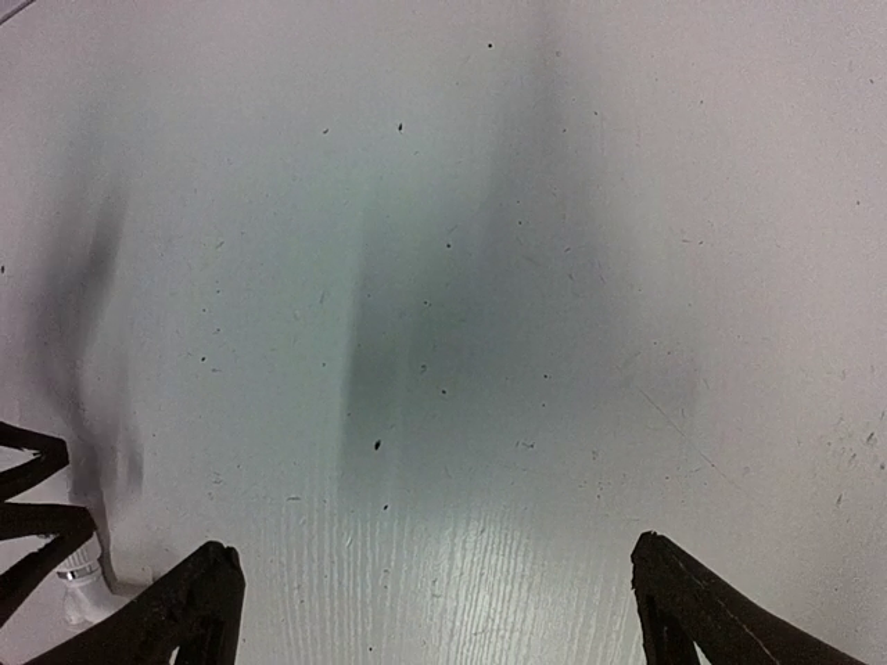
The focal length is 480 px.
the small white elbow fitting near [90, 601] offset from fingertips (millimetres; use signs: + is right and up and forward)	(-225, -167, 59)
